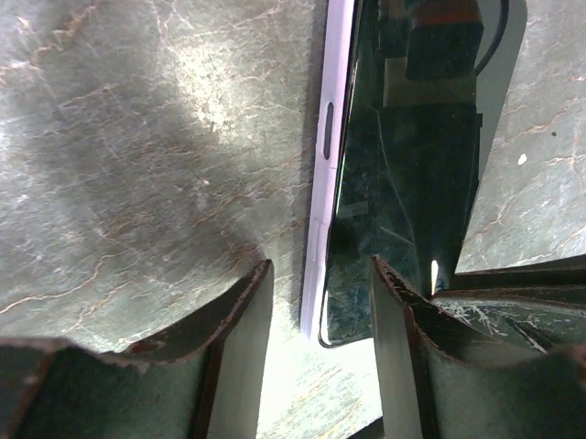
How much more forward travel do the fingers need to be level with the phone seen at (409, 114) (millimeters)? A rough figure will do. Number only. -> 39
How far laterally do the gripper fingers have to travel to be aligned with the phone seen at (409, 114) (millimeters)? A rough figure will do. -> right: 32
